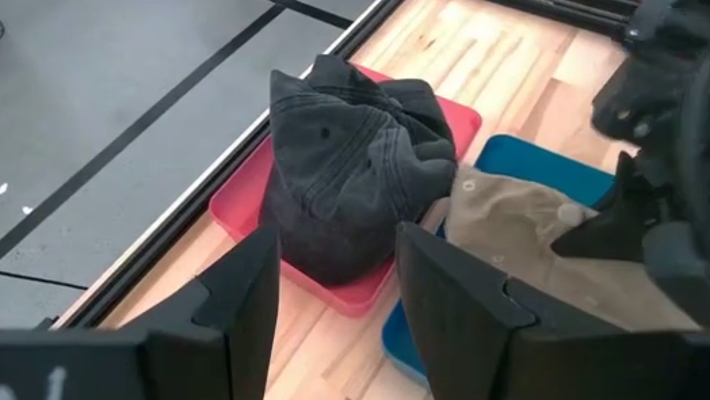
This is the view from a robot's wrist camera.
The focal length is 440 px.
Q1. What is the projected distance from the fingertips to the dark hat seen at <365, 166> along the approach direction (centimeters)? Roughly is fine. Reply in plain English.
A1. The approach depth from the fingertips to the dark hat seen at <365, 166> is about 27 cm.

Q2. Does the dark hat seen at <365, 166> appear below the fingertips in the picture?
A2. No.

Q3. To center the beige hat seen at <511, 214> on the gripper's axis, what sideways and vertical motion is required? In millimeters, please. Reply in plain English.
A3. The in-plane displacement from the gripper axis to the beige hat seen at <511, 214> amounts to 147 mm right and 88 mm down.

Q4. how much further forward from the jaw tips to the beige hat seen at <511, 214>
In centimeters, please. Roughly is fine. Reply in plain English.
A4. In the pointing direction, the distance still to close between the jaws and the beige hat seen at <511, 214> is 20 cm.

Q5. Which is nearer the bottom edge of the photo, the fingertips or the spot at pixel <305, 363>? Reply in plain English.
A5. The spot at pixel <305, 363> is nearer the bottom of the photo than the fingertips.

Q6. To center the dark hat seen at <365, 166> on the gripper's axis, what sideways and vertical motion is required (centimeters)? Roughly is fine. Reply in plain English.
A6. Aligning the claw with the dark hat seen at <365, 166> in the gripper's frame takes 5 cm right and 7 cm down.

